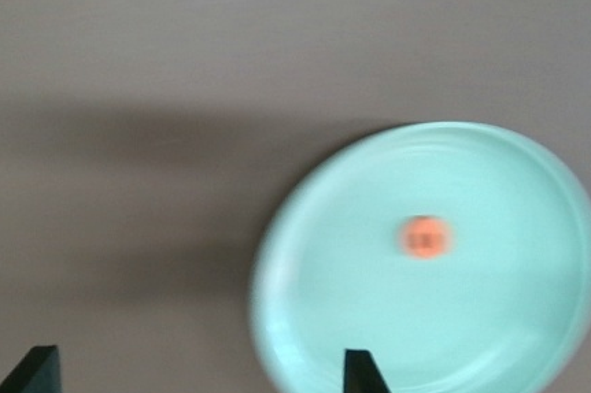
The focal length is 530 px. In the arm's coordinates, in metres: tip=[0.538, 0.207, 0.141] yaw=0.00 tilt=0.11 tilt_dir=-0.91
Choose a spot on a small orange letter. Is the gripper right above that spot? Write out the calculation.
Small orange letter: at (423, 238)
Spot straight below the gripper: (203, 228)
Error right in the image ≈ 0.124 m
Error up in the image ≈ -0.007 m
Image right, in the arm's axes = (cos(yaw), sin(yaw)) = (cos(0.00), sin(0.00)) = (1.000, 0.000)
Image up, in the arm's axes = (-sin(yaw), cos(yaw)) = (0.000, 1.000)
Move = error right × image right + error up × image up = 0.124 × (1.000, 0.000) + (-0.007) × (0.000, 1.000) = (0.124, -0.007) m
Goal = tip + move = (0.538, 0.207) + (0.124, -0.007) = (0.662, 0.200) m
Length of the move = √(0.124² + (-0.007)²) = 0.124 m
Lined up (within 0.02 m)? 0.124 ≥ 0.02, so no
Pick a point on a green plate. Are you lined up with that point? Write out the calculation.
Green plate: at (486, 296)
Spot straight below the gripper: (203, 228)
Error right in the image ≈ 0.169 m
Error up in the image ≈ -0.047 m
Image right, in the arm's axes = (cos(yaw), sin(yaw)) = (cos(0.00), sin(0.00)) = (1.000, 0.000)
Image up, in the arm's axes = (-sin(yaw), cos(yaw)) = (0.000, 1.000)
Move = error right × image right + error up × image up = 0.169 × (1.000, 0.000) + (-0.047) × (0.000, 1.000) = (0.169, -0.047) m
Goal = tip + move = (0.538, 0.207) + (0.169, -0.047) = (0.707, 0.160) m
Length of the move = √(0.169² + (-0.047)²) = 0.175 m
Lined up (within 0.02 m)? 0.175 ≥ 0.02, so no
